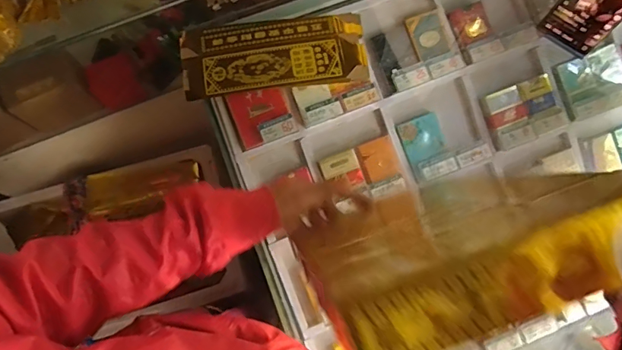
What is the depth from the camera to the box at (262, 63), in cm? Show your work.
Opposite edges: (181, 67), (363, 43)
True span across the view ≈ 25.8 cm
Span in pixels = √((363 - 181)² + (67 - 43)²) = 184 px
Focal length ≈ 440 px
Depth = focal length × true span / span in pixels = 440 × 25.8 / 184 = 61.7 cm
